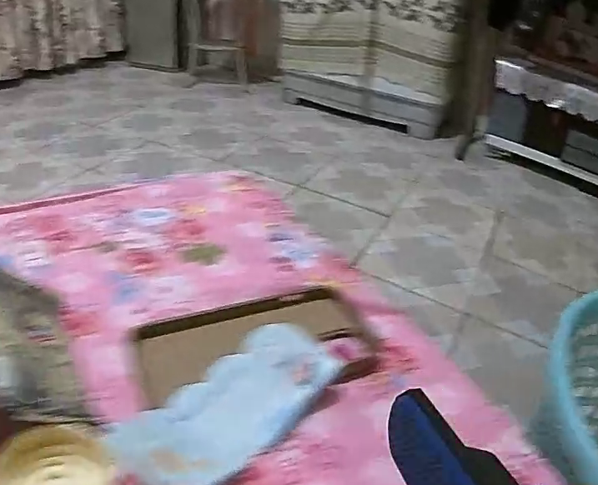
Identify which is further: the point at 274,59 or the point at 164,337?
the point at 274,59

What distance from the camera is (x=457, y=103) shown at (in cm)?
216.2

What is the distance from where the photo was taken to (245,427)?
0.826 ft

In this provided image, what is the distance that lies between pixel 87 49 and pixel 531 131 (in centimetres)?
233.1

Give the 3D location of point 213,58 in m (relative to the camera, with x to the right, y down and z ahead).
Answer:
(-0.416, -0.970, 2.577)

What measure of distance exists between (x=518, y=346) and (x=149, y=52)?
244.7cm

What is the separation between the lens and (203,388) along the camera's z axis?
262 mm

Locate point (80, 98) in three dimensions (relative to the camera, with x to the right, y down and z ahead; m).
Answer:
(-0.982, -0.678, 2.165)

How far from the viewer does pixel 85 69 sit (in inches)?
103.23

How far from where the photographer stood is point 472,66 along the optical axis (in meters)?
2.066

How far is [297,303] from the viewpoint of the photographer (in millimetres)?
347

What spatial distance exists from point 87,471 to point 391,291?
1010 millimetres

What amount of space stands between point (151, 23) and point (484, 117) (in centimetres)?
180.1

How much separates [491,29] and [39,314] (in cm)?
216.8

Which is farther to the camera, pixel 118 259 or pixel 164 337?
pixel 118 259

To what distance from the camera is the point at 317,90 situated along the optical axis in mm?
2183

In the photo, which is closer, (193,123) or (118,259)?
(118,259)

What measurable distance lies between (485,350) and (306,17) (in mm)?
1570

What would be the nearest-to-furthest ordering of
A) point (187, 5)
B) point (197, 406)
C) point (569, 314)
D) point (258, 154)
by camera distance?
point (197, 406) → point (569, 314) → point (258, 154) → point (187, 5)

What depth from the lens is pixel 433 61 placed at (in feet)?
6.248

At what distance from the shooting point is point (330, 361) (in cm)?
28.0

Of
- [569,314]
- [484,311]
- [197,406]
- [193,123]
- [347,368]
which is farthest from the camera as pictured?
[193,123]

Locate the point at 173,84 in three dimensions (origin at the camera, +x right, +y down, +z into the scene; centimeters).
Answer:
(-59.6, -78.5, 241.2)
